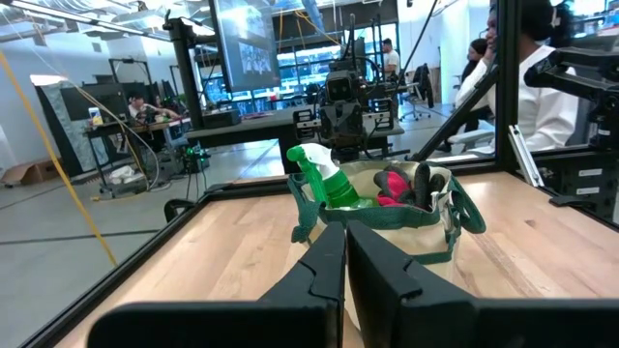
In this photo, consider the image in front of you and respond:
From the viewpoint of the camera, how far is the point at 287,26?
4.377 metres

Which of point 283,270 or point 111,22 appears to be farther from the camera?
point 111,22

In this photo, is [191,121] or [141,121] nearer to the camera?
[191,121]

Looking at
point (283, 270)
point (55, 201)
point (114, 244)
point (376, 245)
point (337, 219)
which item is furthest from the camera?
point (55, 201)

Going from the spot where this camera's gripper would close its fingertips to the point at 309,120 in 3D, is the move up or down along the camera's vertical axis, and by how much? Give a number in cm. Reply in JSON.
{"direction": "up", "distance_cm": 13.2}

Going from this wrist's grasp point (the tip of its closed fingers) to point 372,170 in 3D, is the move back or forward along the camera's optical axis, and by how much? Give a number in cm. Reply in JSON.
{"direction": "forward", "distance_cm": 29.1}

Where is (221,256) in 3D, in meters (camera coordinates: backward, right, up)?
(-0.523, -0.151, -0.133)

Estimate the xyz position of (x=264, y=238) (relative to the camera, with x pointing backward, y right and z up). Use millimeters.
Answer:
(-566, -86, -111)

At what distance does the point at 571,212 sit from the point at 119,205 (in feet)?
14.413

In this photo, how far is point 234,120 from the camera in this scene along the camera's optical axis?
46.21 inches

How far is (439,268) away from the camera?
25.8 centimetres

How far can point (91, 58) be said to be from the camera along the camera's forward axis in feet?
16.234

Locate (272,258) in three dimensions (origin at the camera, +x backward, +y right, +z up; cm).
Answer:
(-49.4, -6.3, -12.9)

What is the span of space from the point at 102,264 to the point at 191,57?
207.0 centimetres

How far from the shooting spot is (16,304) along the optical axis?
202.5 cm

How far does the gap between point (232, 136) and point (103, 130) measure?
3978 millimetres

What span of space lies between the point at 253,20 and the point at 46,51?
5.073 m

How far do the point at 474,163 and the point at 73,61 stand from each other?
19.650 feet

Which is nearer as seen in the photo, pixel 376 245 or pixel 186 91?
pixel 376 245

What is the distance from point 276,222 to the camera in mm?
625

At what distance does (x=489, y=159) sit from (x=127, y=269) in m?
0.802

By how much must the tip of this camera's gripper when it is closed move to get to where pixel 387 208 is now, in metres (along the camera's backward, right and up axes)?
(-0.149, 0.052, -0.007)

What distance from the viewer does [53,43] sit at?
4617mm

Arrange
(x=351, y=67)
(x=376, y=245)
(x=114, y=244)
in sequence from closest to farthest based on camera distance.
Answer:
(x=376, y=245)
(x=351, y=67)
(x=114, y=244)

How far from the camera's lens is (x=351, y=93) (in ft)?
1.889

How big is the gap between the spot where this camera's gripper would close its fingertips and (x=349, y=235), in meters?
0.016

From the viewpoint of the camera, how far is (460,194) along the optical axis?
320mm
